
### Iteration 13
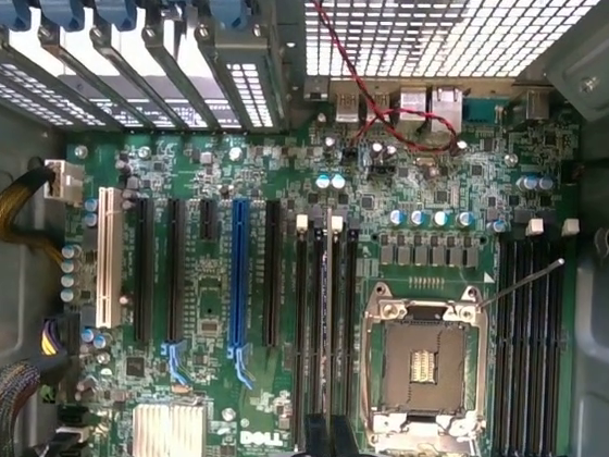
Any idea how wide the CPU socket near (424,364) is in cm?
7.8 centimeters
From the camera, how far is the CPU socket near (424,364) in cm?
26.7 centimeters

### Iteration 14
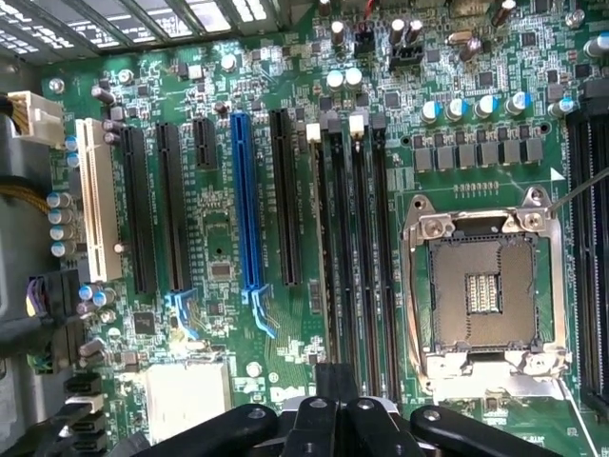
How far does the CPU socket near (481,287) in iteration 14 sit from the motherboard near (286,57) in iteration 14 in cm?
15.5 centimeters
